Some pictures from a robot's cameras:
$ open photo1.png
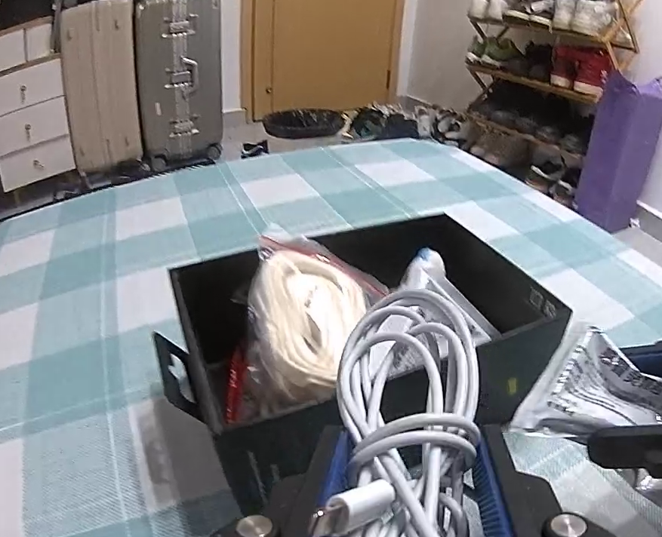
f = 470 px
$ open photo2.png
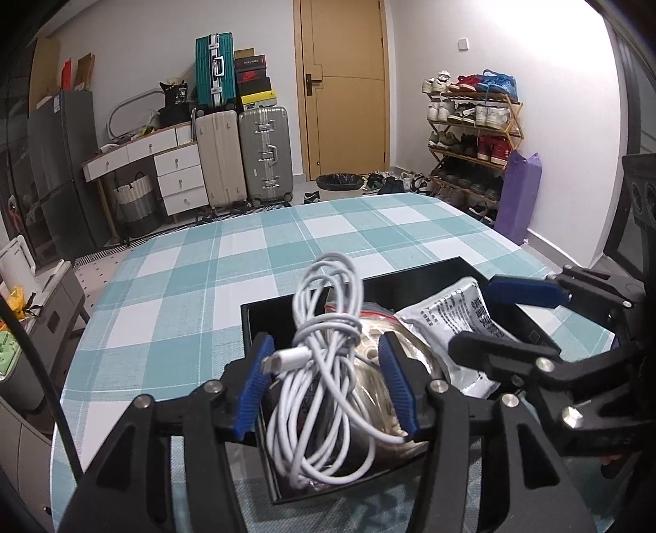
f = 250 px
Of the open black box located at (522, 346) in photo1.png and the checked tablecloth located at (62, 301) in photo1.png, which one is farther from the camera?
checked tablecloth
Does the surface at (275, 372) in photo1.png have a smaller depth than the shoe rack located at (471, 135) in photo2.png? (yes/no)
yes
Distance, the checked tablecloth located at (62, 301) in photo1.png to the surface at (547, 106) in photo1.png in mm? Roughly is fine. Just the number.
1587
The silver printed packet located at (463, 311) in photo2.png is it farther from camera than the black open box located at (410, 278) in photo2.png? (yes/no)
no
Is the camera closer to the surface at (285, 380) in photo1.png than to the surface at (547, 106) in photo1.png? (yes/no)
yes
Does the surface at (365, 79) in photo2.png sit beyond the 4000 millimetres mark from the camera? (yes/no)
no
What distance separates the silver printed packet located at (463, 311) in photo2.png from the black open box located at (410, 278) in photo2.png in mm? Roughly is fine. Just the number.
44
